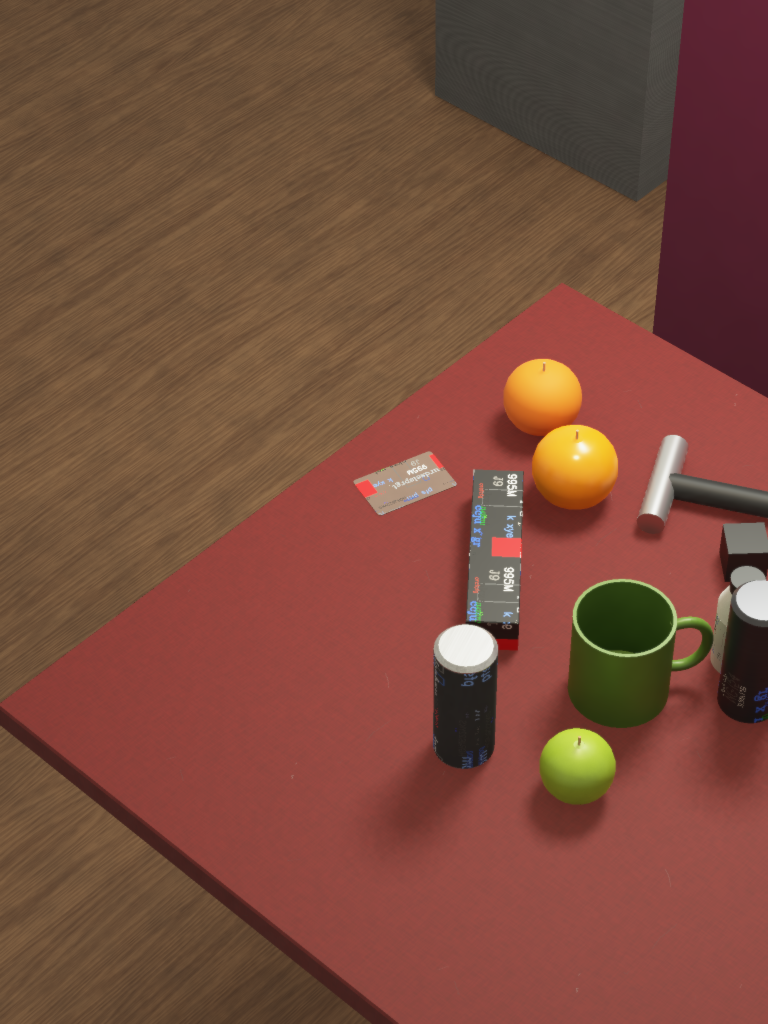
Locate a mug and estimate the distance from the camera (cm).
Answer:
[626, 630], 204.0 cm

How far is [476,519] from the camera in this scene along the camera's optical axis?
2.13 metres

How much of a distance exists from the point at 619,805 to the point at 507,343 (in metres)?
0.59

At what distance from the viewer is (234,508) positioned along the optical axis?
3.33 metres

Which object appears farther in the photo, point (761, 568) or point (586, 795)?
point (761, 568)

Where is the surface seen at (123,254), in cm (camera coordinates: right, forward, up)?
(-42.2, 373.3, 41.7)

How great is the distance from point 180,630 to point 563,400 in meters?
0.43

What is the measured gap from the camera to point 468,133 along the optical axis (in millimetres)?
3951

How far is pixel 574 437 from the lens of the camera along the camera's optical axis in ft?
7.06

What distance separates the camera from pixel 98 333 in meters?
3.60

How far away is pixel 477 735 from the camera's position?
6.364 ft

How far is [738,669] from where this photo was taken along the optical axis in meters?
1.96

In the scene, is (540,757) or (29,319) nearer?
(540,757)

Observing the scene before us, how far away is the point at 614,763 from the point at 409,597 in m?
0.28

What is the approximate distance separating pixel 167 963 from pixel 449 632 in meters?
1.04

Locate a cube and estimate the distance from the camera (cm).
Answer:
[743, 547], 210.0 cm

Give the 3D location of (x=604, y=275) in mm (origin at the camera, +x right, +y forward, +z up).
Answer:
(352, 3683, 378)

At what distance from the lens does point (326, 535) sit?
7.118 ft

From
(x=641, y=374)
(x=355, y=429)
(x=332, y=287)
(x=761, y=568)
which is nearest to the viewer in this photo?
(x=761, y=568)
